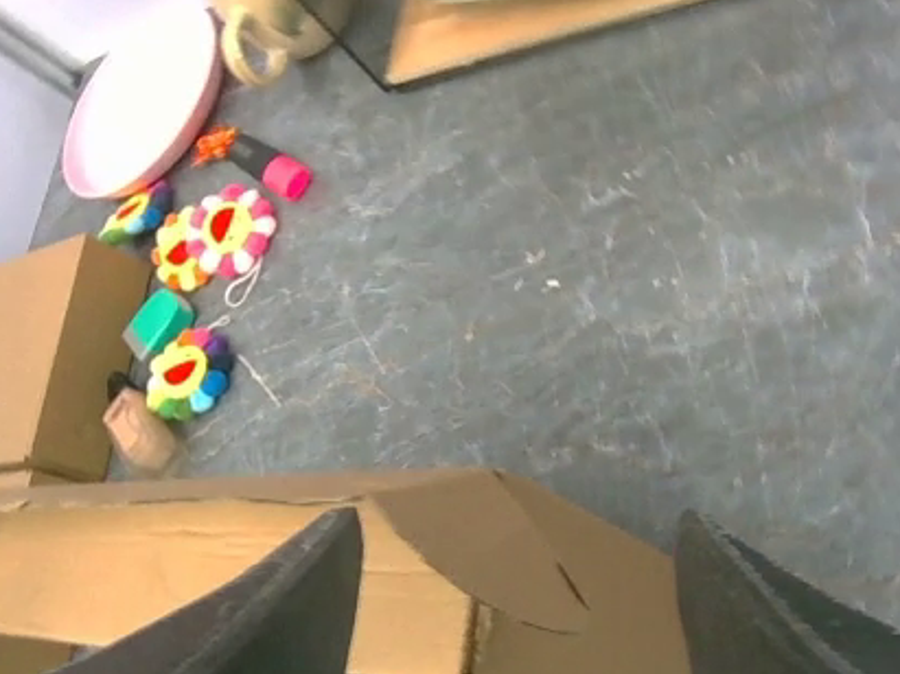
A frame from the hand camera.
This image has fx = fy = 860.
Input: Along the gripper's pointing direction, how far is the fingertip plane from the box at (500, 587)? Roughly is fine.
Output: 19 millimetres
